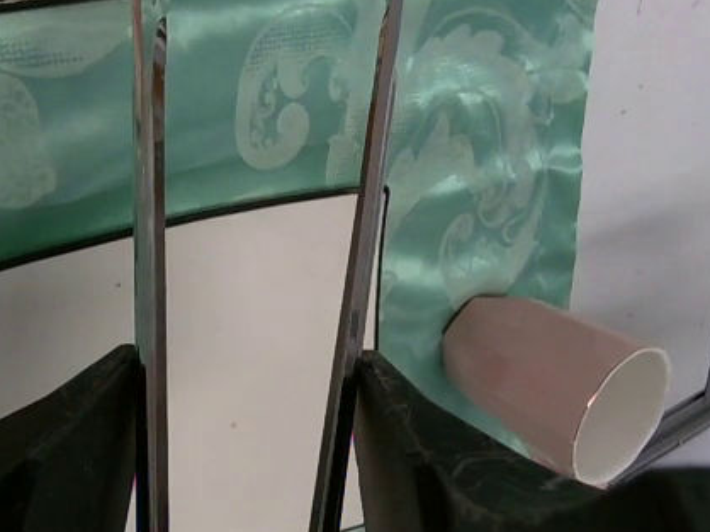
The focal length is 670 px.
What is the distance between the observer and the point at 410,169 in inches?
14.67

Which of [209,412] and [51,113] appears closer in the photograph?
[51,113]

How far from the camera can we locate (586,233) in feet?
1.641

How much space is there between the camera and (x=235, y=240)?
308 mm

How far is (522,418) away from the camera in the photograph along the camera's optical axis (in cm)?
38.2

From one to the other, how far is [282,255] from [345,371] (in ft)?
0.646

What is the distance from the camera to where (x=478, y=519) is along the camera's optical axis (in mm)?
58

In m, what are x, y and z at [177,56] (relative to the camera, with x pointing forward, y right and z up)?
(0.271, -0.073, 0.086)

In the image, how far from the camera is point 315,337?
1.176 ft

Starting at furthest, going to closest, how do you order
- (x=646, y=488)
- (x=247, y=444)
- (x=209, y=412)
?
1. (x=247, y=444)
2. (x=209, y=412)
3. (x=646, y=488)

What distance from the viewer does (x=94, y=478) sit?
100mm

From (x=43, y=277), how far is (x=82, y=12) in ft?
0.338

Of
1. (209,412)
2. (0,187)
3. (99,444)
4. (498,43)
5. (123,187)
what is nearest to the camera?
(99,444)

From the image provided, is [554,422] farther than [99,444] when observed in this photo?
Yes

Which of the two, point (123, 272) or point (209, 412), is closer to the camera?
point (123, 272)

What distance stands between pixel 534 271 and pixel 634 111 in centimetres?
13.4

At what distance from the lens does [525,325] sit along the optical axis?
39.8 centimetres

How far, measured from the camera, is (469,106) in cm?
38.5

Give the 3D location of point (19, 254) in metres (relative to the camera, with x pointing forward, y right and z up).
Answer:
(0.254, -0.135, 0.005)

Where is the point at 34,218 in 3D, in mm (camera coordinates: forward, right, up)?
(254, -128, 19)

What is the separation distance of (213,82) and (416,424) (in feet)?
0.733

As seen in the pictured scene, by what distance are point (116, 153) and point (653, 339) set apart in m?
0.507

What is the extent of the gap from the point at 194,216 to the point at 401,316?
0.519ft
